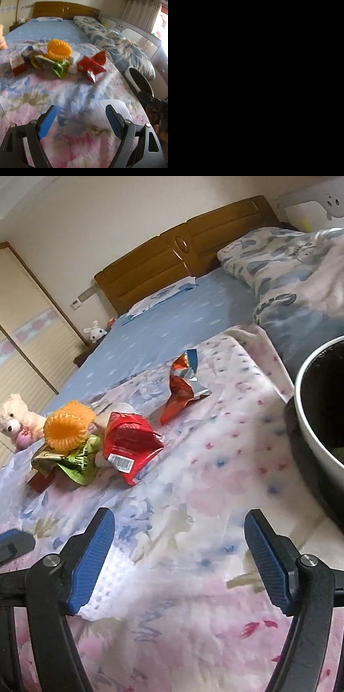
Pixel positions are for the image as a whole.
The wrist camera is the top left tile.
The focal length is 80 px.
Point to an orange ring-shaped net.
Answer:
(59, 49)

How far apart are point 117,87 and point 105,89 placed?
59mm

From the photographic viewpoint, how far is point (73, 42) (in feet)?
1.978

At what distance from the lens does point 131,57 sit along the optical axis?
451mm

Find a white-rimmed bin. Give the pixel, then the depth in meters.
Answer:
(139, 79), 0.393 meters

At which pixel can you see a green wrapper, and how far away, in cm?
(60, 67), 20.9 cm

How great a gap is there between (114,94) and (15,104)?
0.272 meters

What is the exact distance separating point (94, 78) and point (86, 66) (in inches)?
1.71

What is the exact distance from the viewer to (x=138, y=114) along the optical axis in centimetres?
20.6

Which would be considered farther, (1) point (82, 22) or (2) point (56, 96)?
(1) point (82, 22)

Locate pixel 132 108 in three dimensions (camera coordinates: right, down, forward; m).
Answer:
(0.155, 0.079, 0.214)

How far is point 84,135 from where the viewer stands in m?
0.138

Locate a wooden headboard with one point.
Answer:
(65,10)

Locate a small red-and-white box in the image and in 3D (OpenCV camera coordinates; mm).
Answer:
(17, 63), at (-195, -61, 171)

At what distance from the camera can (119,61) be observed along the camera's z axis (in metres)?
0.409

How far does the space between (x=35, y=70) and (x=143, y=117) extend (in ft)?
1.274

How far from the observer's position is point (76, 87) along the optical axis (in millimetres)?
211

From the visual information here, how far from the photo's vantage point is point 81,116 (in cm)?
16.4

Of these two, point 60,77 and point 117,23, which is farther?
point 117,23

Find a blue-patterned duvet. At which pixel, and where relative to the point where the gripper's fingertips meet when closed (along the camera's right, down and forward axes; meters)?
(116, 42), offset (0.295, -0.396, 0.460)

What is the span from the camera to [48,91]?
181 mm

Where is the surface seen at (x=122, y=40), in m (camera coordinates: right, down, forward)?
(0.414, -0.459, 0.689)

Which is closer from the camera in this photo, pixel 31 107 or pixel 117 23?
pixel 31 107
